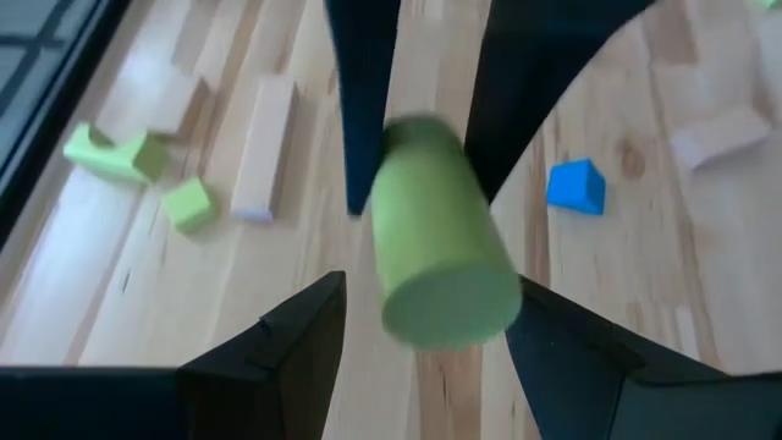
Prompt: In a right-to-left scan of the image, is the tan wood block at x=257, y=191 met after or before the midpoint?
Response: After

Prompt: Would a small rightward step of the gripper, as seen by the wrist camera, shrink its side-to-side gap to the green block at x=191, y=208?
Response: No

